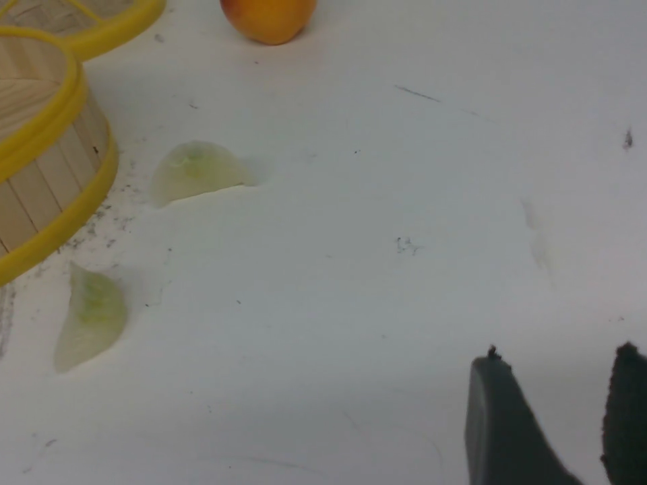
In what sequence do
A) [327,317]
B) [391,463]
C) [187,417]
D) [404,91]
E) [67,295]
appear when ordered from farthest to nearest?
[404,91] → [67,295] → [327,317] → [187,417] → [391,463]

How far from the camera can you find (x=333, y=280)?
0.307 metres

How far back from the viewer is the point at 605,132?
37.0cm

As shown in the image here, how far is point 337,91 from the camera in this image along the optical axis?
44.6 centimetres

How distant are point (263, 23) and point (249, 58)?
0.030 metres

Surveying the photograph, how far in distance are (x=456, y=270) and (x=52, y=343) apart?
201 mm

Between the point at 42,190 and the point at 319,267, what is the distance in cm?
15.7

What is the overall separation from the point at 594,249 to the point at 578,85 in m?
0.161

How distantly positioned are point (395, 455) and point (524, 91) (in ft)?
0.916

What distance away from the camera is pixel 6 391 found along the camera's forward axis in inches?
11.03

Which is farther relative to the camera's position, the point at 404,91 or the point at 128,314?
the point at 404,91

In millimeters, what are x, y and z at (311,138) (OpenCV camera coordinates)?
(-8, -69, 405)

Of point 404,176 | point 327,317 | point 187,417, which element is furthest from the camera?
point 404,176

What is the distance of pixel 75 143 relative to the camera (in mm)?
352

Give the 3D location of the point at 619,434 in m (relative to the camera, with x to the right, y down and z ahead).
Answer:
(0.050, 0.033, 0.104)

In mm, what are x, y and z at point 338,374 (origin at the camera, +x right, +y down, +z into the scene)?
(7, 58, 264)

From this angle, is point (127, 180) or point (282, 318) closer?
point (282, 318)

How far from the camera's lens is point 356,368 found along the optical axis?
265mm

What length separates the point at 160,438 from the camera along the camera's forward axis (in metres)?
0.252

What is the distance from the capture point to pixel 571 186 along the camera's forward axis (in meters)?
0.337

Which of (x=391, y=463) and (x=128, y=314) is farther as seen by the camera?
(x=128, y=314)

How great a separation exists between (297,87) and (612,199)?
235 millimetres

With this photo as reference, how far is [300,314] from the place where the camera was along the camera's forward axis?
292 millimetres
